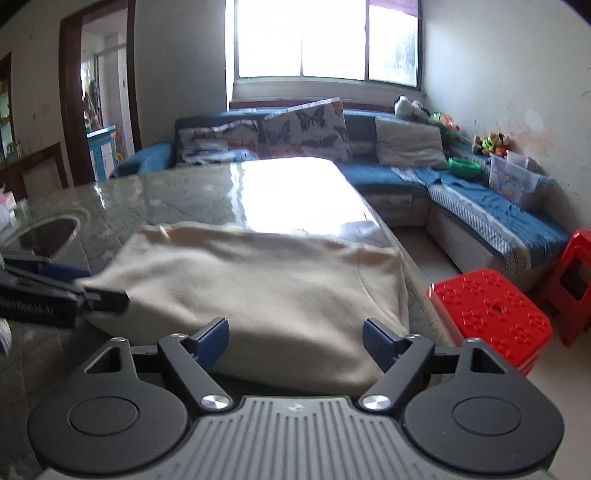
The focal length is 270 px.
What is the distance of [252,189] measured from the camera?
0.460 metres

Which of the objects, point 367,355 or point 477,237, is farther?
point 477,237

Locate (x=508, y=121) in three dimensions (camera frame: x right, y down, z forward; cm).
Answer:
(155.6, -100.3, 139.5)

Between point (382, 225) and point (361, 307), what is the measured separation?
0.192 meters

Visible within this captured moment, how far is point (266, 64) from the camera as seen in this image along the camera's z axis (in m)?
2.269

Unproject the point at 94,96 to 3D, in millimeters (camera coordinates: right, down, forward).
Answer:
(-2815, -2222, 2524)

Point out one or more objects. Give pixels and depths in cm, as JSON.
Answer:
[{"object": "doorway", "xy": [99, 110], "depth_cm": 274.2}]

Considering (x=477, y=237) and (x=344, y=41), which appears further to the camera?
(x=344, y=41)

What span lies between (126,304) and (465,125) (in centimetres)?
266.6

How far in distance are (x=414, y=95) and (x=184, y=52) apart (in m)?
2.316

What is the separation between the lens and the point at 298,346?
0.155 meters

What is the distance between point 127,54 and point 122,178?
6.276 ft

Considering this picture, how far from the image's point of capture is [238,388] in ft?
0.503

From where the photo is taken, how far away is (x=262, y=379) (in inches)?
5.93

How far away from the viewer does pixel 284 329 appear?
0.164m

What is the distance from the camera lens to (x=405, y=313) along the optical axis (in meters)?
0.190

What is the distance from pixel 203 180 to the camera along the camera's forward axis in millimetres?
514

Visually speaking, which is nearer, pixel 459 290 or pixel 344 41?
pixel 459 290
